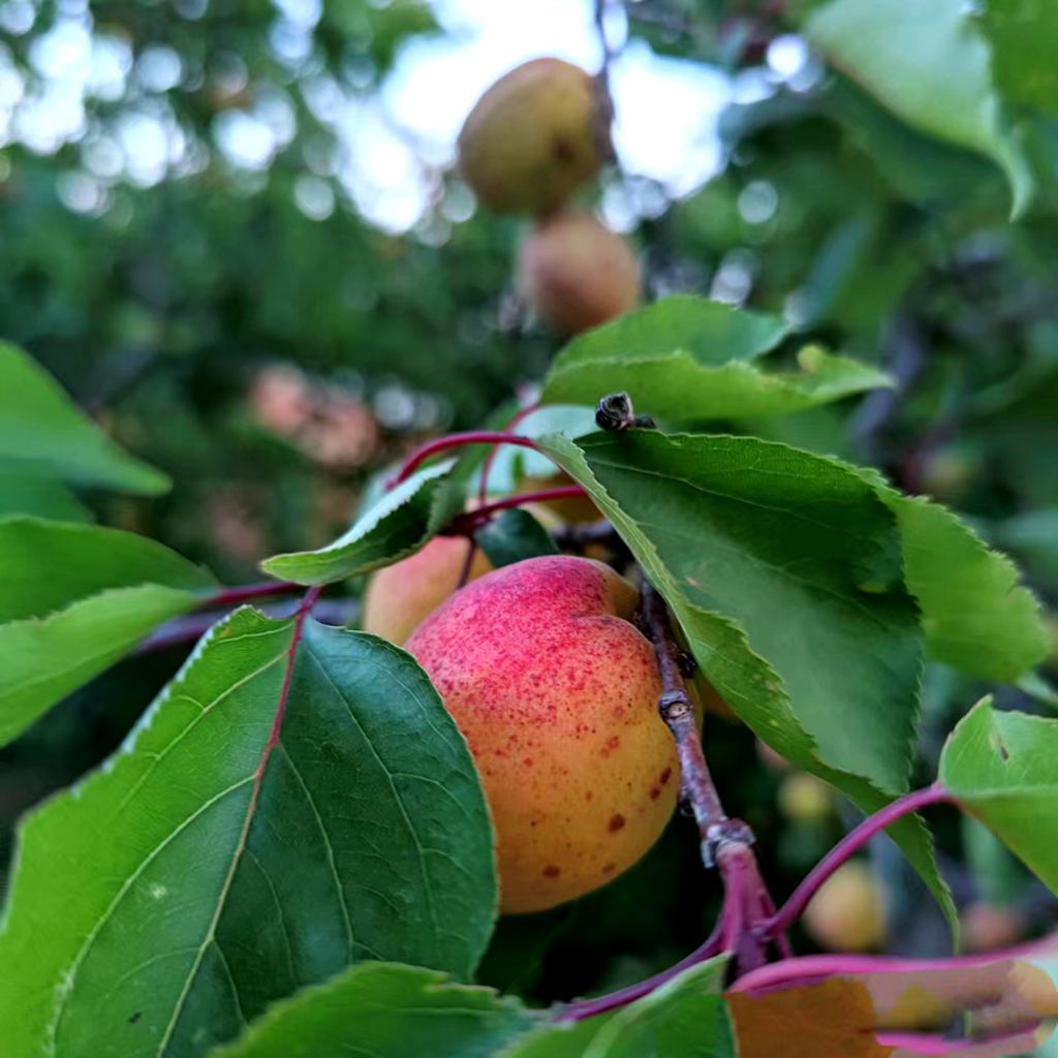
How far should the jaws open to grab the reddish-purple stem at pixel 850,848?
0.2 centimeters
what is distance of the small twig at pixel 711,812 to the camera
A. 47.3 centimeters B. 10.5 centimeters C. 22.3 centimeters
C
